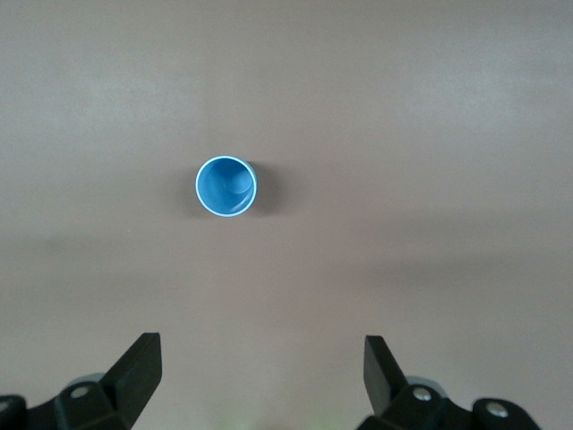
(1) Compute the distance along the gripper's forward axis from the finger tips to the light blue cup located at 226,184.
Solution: Estimated 38.9 cm.
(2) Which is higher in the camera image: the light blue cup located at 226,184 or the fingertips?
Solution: In the camera image, the light blue cup located at 226,184 appears higher than the fingertips.
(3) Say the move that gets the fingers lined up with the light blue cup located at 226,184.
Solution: Correction is 8.3 cm to the left and 6.6 cm up.
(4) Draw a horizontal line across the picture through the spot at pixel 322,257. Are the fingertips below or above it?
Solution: The fingertips appear below the spot at pixel 322,257 in the picture.
